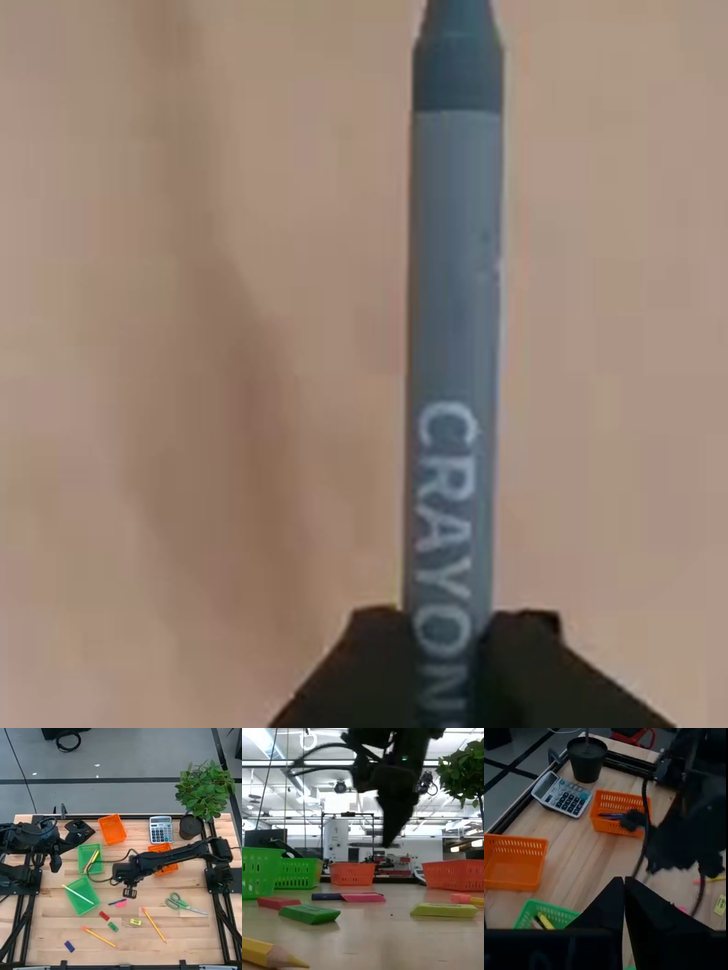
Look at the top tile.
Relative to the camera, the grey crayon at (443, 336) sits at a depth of 10.6 cm.
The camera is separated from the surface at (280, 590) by 17.8 cm.
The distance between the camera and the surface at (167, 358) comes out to 17.7 cm.
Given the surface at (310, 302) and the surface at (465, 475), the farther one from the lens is the surface at (310, 302).
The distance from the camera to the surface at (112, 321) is 17.6 cm.
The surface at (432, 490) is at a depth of 10.5 cm.
